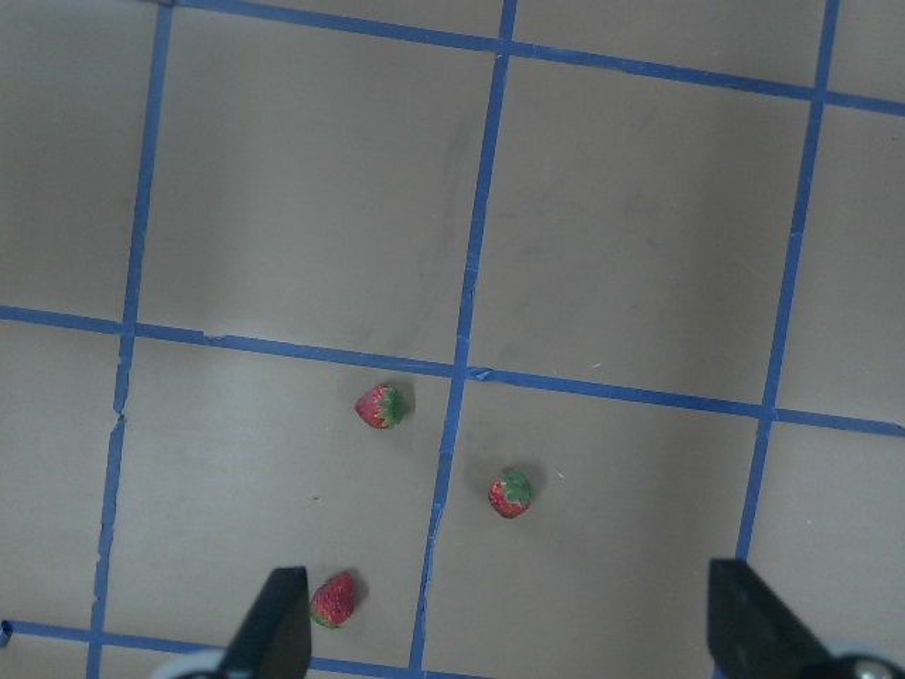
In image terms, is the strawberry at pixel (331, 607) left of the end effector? yes
